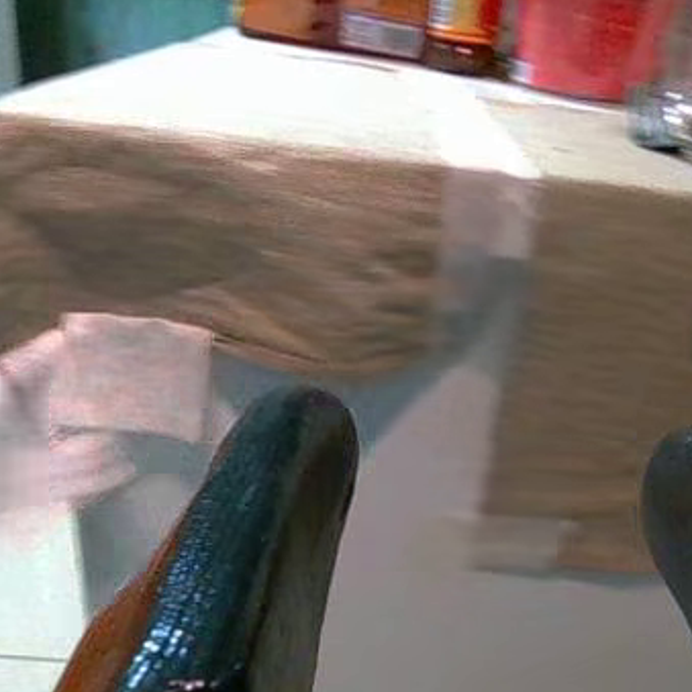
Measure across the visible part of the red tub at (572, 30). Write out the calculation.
Real size ≈ 11.1 cm
Edge pixels: (518, 22), (665, 46)
Size in the image = √((665 - 518)² + (46 - 22)²) = 149 px
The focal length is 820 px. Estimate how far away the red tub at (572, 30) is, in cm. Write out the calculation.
Depth = focal length · real size / size in the image = 820 · 11.1 / 149 = 61.1 cm
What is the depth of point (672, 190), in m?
0.34
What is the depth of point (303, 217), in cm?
32.8
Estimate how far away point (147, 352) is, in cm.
33.4
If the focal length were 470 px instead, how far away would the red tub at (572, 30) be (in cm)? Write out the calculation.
Depth = focal length · real size / size in the image = 470 · 11.1 / 149 = 35.0 cm
